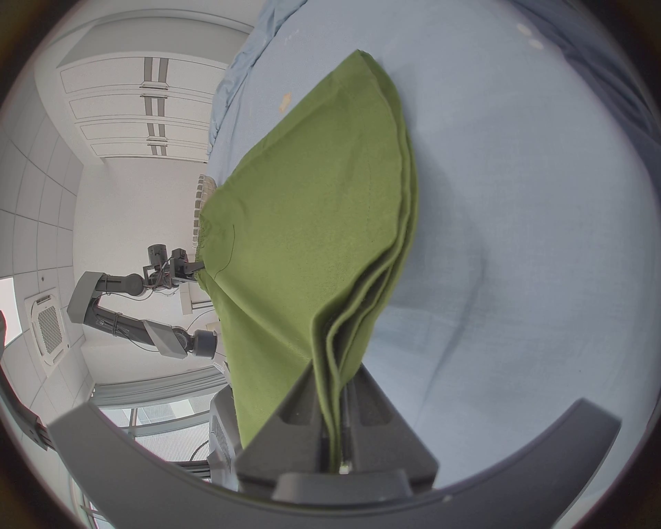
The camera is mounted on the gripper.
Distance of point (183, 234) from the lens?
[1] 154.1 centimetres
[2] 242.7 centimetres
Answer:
2
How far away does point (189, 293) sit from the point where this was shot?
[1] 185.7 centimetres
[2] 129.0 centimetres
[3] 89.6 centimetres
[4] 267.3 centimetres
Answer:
4
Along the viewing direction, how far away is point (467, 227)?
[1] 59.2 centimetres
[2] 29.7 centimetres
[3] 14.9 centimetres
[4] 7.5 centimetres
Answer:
4
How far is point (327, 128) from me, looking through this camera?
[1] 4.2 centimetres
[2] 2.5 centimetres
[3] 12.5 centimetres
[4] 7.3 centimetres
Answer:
3
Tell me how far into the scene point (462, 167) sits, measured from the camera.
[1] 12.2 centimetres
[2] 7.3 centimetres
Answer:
2
